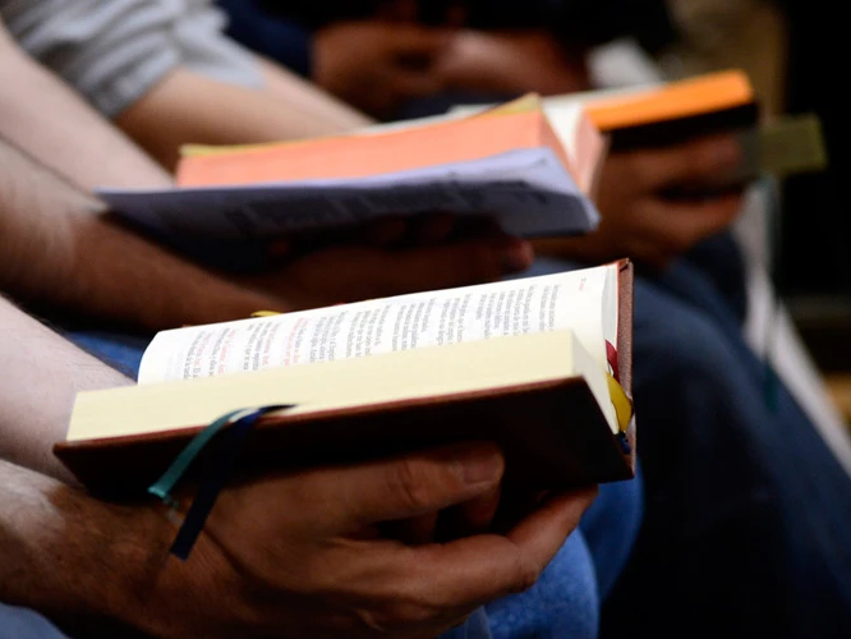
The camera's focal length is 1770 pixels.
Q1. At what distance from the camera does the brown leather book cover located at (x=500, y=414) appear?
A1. 625 millimetres

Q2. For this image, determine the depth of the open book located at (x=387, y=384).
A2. 623 millimetres

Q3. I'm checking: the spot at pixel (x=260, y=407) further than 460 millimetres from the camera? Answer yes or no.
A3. Yes

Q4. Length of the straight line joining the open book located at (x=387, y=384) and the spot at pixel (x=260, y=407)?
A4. 46 millimetres

